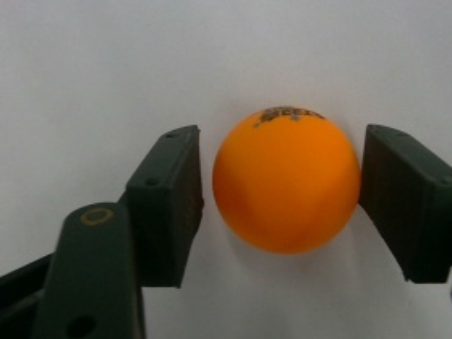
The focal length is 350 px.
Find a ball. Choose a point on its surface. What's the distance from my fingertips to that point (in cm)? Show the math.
Where the fingertips would meet: pixel (284, 180), depth ≈ 11.2 cm
Ball: pixel (287, 166), depth ≈ 8.2 cm
Ahead = object depth - fingertip depth = 8.2 - 11.2 = -3.0 cm
Right of the fingertips ≈ -0.2 cm
Down from the fingertips ≈ -0.5 cm
Total distance = √(ahead² + right² + down²) = √((-3.0)² + (-0.2)² + (-0.5)²) = 3.0 cm
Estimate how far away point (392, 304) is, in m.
0.117
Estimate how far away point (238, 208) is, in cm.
8.6
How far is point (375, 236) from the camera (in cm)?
11.8
